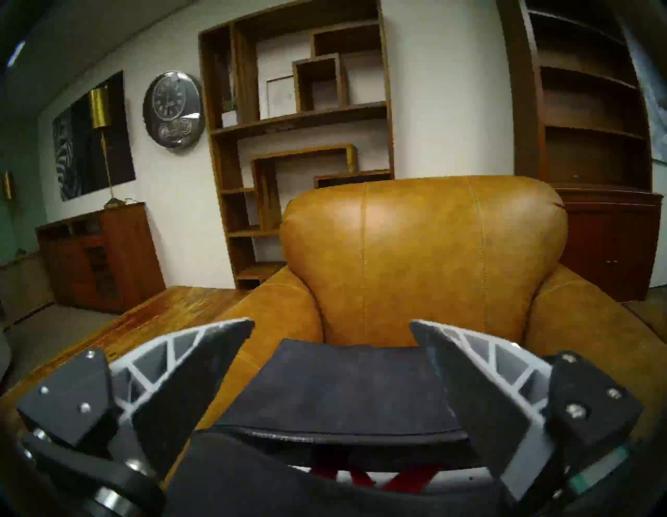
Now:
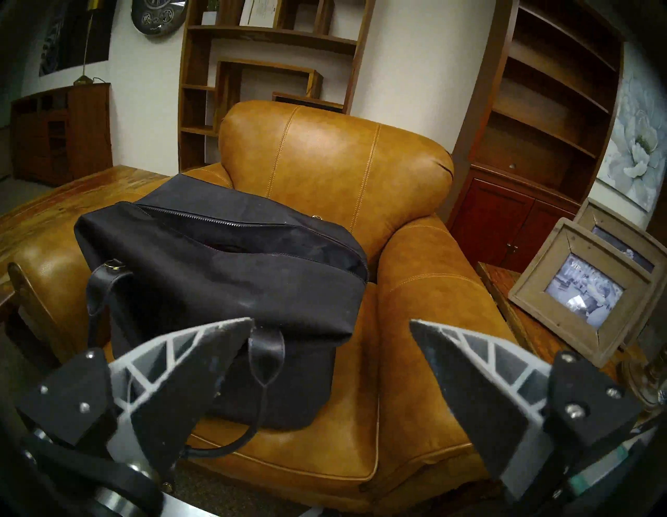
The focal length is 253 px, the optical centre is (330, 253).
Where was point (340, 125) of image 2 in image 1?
[426, 193]
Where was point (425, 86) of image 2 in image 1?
[463, 125]
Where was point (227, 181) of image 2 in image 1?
[305, 292]
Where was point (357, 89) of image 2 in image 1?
[396, 150]
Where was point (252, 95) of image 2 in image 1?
[291, 185]
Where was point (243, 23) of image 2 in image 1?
[264, 116]
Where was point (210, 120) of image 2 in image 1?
[255, 219]
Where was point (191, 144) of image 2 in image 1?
[242, 249]
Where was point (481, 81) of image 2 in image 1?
[520, 100]
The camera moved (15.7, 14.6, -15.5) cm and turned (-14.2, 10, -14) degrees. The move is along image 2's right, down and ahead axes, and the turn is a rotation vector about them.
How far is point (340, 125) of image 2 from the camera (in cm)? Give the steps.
Same point in image 1: (426, 193)
Lens distortion: small
Without the rotation = (426, 193) rotated by (14.2, -10, 14) degrees = (403, 149)
Shift in x = 403 - 340 = 63 px
Pixels from centre = 403 - 330 = 73 px
Depth = (focal length · move right - pixels from centre · move ahead) / shift = (253 · 15.7 - 73 · (-15.5)) / 63 = (3972.1 - (-1131.5)) / 63 = 5103.6 / 63 = 81.0 cm
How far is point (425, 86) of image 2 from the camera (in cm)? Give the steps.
Same point in image 1: (463, 125)
Lens distortion: too large to triangulate
Estimated depth ≈ 150.0 cm
